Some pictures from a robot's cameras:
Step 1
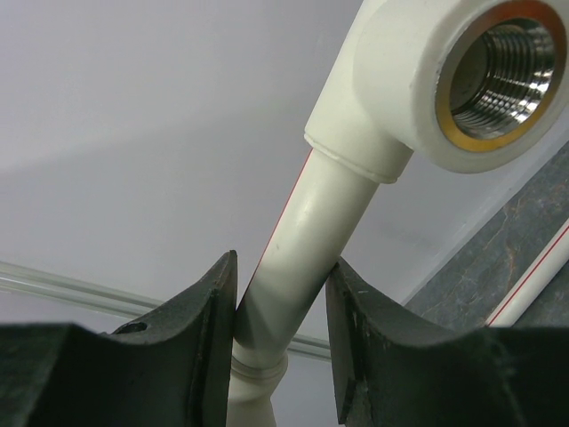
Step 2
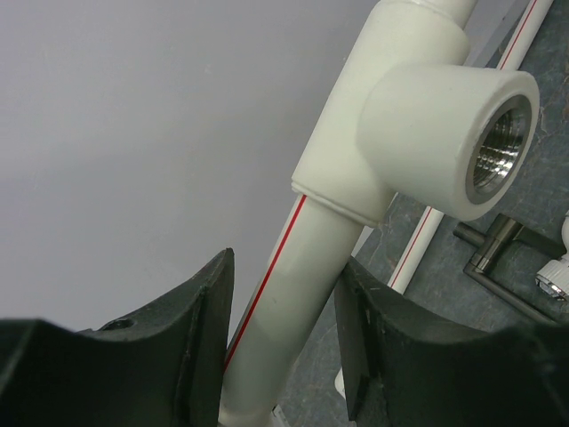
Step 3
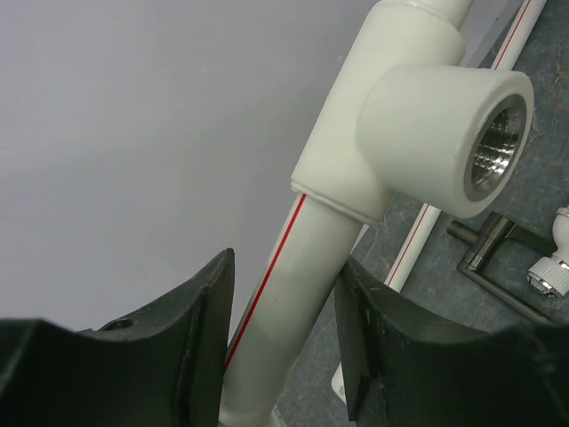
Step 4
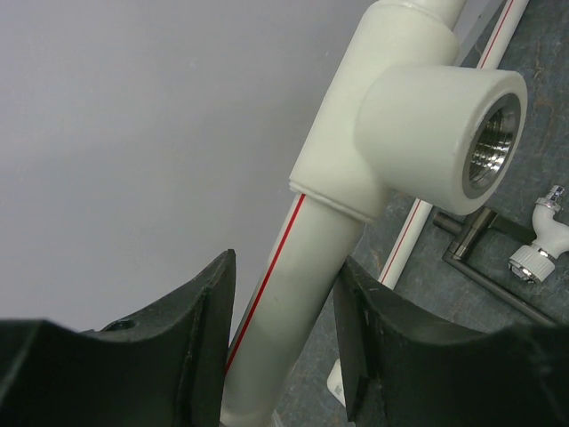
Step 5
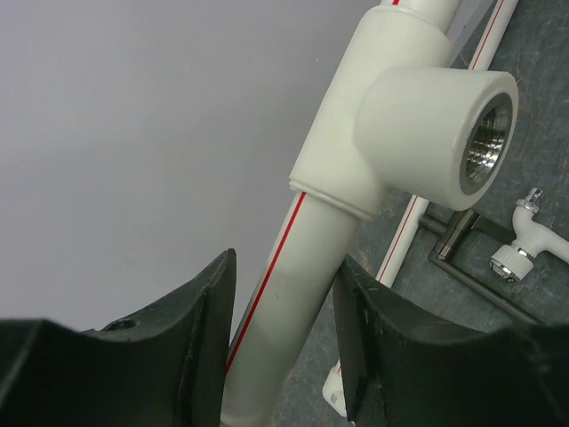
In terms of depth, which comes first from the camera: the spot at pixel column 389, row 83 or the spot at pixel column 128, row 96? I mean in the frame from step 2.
the spot at pixel column 389, row 83
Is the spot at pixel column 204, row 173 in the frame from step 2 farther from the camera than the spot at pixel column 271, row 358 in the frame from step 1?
yes
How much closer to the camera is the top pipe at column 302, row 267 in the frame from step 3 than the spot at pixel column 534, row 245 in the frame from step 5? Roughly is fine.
0.26 m
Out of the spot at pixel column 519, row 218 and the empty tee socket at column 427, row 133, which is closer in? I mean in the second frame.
the empty tee socket at column 427, row 133
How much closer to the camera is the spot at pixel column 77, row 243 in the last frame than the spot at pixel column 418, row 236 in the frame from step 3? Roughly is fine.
0.07 m
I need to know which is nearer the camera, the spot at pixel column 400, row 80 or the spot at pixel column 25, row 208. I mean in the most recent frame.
the spot at pixel column 400, row 80
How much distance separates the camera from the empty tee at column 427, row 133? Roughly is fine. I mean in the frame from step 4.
approx. 0.09 m
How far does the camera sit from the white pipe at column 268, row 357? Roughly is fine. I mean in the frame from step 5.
approx. 0.12 m
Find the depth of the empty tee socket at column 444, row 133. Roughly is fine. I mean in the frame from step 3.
approx. 0.08 m
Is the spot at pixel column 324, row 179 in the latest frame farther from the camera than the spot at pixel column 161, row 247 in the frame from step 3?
no
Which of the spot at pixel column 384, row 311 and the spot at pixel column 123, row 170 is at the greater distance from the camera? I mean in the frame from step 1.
the spot at pixel column 123, row 170
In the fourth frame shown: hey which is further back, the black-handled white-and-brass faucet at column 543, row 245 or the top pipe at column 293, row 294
the black-handled white-and-brass faucet
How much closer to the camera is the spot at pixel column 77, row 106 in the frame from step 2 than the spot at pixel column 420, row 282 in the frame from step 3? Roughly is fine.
0.16 m
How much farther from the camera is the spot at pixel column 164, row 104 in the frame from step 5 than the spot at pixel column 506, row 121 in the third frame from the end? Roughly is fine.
0.31 m
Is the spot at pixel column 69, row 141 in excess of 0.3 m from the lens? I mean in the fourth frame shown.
yes
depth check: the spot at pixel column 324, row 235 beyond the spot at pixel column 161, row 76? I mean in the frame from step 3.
no
